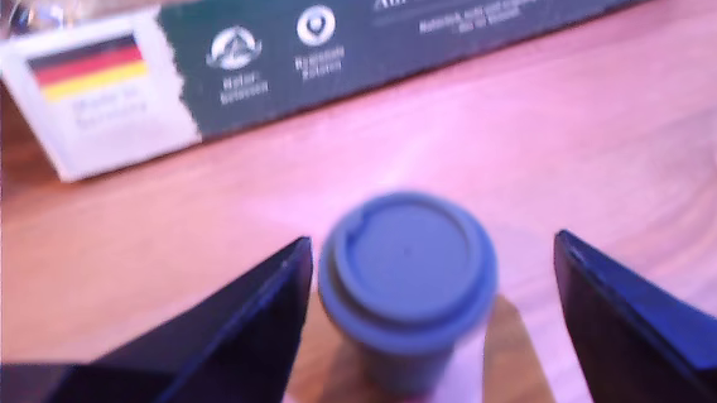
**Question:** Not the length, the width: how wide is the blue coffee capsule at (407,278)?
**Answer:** 3.3 centimeters

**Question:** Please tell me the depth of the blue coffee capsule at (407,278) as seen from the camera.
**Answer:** 10.8 centimeters

